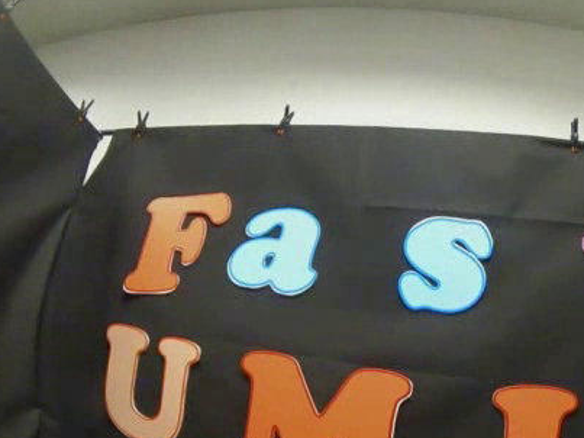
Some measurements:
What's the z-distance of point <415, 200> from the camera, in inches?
about 33.8 in

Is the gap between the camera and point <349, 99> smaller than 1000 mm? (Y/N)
N

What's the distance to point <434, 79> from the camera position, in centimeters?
about 167.8 cm

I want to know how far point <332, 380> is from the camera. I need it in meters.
about 0.735 m

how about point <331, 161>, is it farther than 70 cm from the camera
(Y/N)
Y

